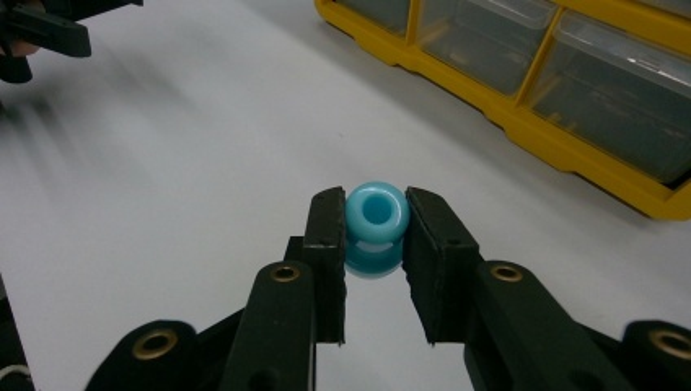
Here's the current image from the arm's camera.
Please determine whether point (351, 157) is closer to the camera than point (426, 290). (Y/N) N
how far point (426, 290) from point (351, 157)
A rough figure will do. Roughly 22 cm
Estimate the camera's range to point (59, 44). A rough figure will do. Roughly 24 cm
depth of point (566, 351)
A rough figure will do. Roughly 5 cm
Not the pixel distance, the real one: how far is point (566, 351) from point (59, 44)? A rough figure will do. Roughly 32 cm
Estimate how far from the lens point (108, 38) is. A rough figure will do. Roughly 41 cm
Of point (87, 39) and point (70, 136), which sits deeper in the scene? Point (70, 136)
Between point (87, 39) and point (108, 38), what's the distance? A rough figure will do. Roughly 21 cm
